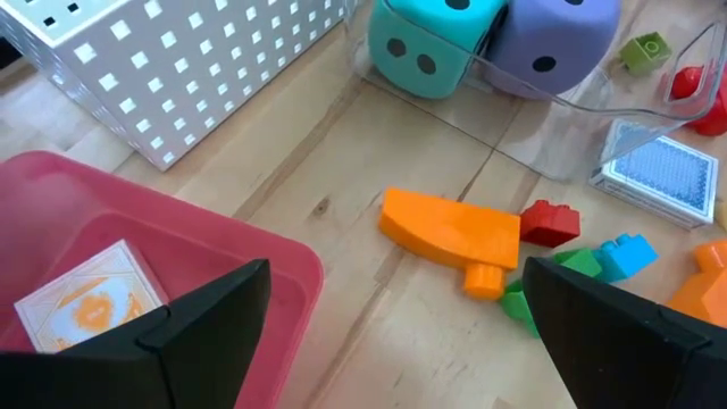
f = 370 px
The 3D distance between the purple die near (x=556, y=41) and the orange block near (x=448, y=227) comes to 16.7 centimetres.
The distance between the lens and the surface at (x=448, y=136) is 31.0 centimetres.
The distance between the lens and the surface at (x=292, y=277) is 25.0 centimetres.
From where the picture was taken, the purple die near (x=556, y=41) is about 27.5 centimetres away.
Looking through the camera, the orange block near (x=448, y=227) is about 24.7 centimetres away.
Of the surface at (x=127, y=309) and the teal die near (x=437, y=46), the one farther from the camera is the teal die near (x=437, y=46).
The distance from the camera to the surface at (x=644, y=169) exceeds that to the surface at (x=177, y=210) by 8.8 centimetres.
